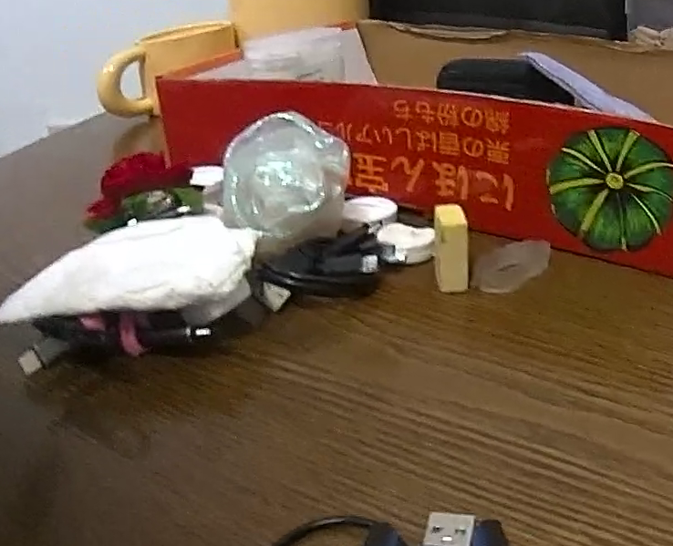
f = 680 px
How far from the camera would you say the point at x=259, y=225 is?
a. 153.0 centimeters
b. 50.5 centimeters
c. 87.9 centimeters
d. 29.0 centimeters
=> d
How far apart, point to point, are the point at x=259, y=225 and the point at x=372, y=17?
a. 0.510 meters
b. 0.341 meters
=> a
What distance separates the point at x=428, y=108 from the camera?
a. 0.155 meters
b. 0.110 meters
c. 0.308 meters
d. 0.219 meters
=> c
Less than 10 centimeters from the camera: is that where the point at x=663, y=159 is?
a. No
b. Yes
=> a
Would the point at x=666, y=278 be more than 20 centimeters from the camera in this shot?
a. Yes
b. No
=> a
